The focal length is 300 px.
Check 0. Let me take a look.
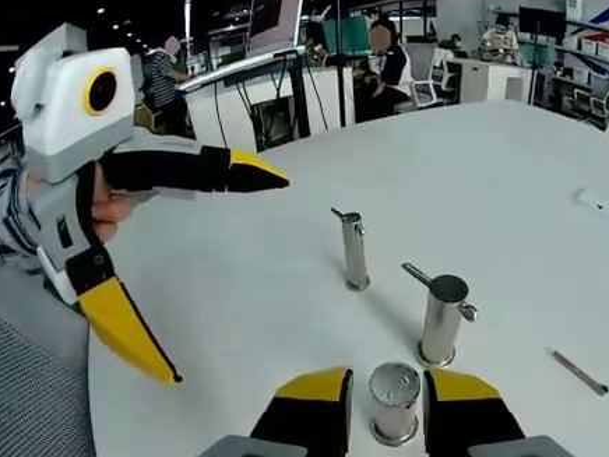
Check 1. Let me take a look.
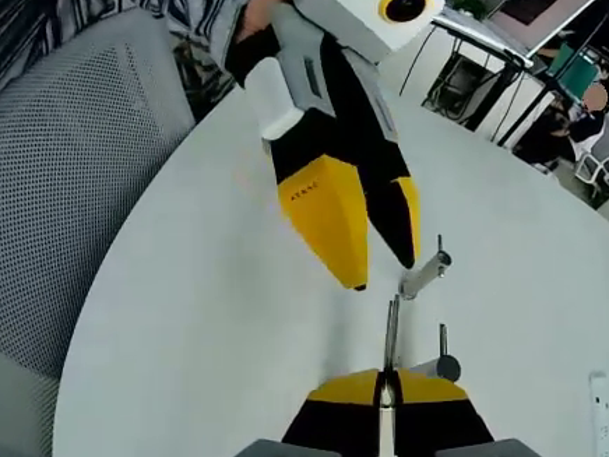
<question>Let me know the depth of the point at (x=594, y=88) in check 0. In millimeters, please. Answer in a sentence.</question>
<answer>The camera is separated from the point at (x=594, y=88) in check 0 by 2463mm.</answer>
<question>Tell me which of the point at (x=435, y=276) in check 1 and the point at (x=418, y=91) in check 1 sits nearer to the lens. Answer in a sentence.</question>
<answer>In the depth comparison of the point at (x=435, y=276) in check 1 and the point at (x=418, y=91) in check 1, the closer one is the point at (x=435, y=276) in check 1.</answer>
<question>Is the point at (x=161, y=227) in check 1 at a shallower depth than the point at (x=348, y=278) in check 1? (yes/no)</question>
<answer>No</answer>
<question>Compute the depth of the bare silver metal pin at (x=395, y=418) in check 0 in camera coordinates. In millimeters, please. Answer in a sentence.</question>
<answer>The distance between the camera and the bare silver metal pin at (x=395, y=418) in check 0 comes out to 103mm.</answer>
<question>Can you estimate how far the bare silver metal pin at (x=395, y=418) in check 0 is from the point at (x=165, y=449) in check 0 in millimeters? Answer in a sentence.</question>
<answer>A string stretched from the point at (x=165, y=449) in check 0 to the bare silver metal pin at (x=395, y=418) in check 0 would measure 152mm.</answer>
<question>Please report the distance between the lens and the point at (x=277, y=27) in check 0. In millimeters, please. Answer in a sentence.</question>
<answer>The image puts the point at (x=277, y=27) in check 0 at a depth of 570mm.</answer>
